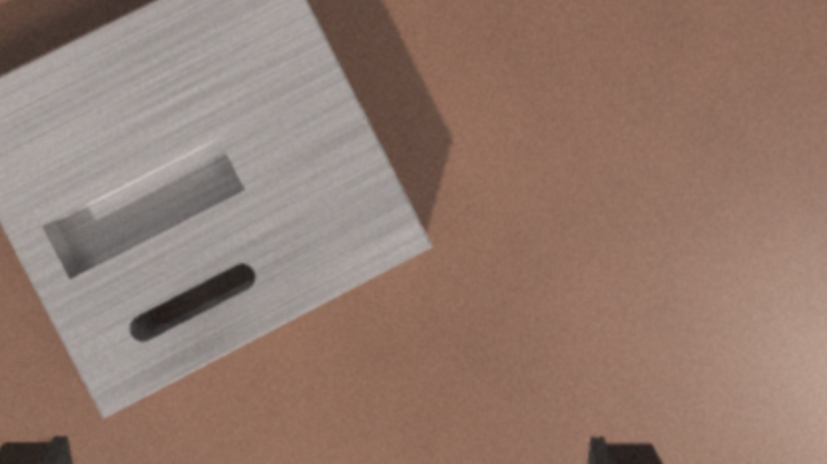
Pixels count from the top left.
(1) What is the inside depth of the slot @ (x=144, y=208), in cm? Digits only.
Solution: 1.0
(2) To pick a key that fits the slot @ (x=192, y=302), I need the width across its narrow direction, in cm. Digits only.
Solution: 0.5
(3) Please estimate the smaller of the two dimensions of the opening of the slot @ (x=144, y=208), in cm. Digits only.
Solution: 1.2
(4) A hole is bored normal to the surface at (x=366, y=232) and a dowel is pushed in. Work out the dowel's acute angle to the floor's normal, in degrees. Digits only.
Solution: 0
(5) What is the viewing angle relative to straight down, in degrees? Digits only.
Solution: 6
